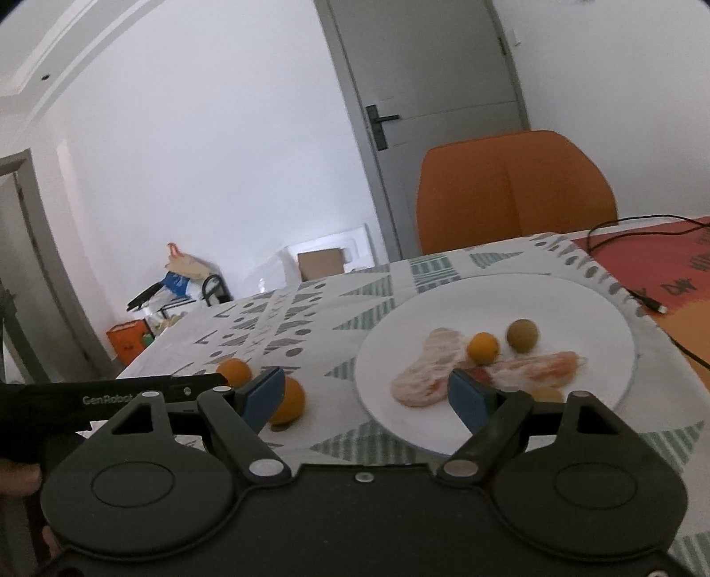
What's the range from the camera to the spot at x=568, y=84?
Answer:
86.1 centimeters
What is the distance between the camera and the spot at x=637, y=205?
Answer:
72.8 centimeters
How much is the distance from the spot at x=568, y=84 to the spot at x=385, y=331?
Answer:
122.7 centimeters
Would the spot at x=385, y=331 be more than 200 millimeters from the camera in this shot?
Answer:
Yes
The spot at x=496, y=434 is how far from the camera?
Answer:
6.7 centimeters
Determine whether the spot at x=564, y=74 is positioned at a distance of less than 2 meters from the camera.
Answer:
Yes
